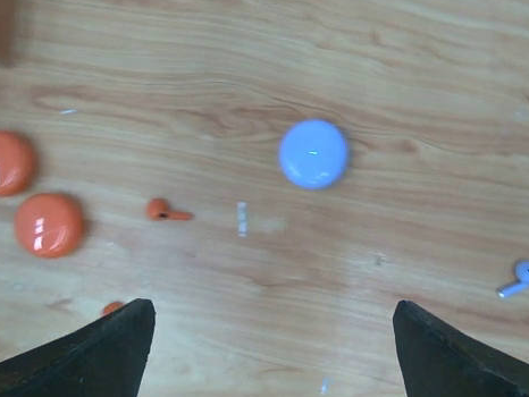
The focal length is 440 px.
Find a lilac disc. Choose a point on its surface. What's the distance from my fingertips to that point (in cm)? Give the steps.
Where the fingertips would meet: at (272, 312), depth: about 14.9 cm
Lilac disc: at (313, 153), depth: about 31.0 cm
Forward = object depth - fingertip depth = 31.0 - 14.9 = 16.1 cm
Right of the fingertips: about 2.2 cm
Down from the fingertips: about -9.0 cm
Total distance = sqrt(forward^2 + right^2 + down^2) = sqrt(16.1^2 + 2.2^2 + (-9.0)^2) = 18.6 cm
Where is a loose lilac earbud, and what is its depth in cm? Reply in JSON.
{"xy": [526, 273], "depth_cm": 32.3}
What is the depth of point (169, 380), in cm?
34.5
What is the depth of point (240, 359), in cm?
34.2
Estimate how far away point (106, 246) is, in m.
0.340
